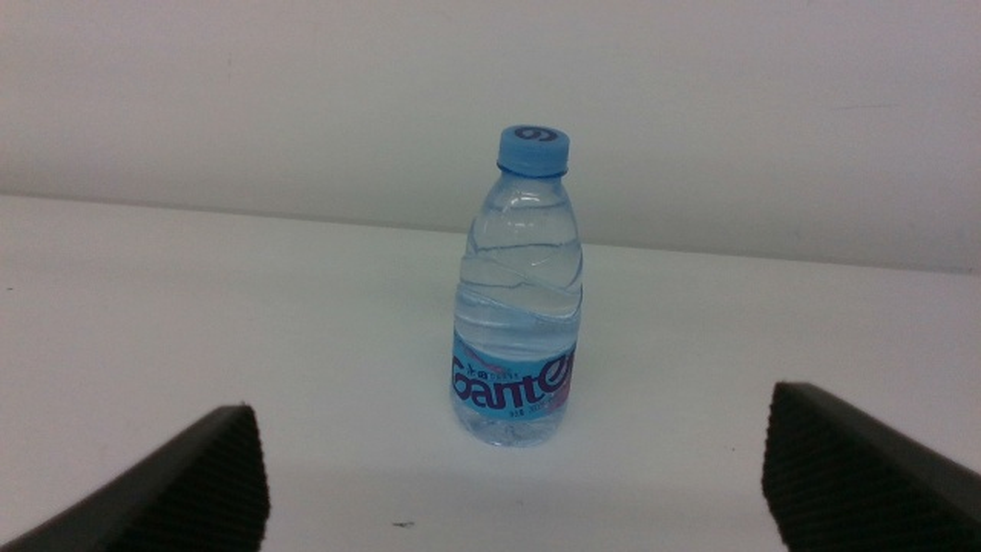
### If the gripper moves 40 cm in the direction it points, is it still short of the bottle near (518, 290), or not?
no

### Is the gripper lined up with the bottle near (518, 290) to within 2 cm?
no

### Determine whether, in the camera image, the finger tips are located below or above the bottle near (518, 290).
below

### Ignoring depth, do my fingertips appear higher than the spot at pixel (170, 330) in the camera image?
no

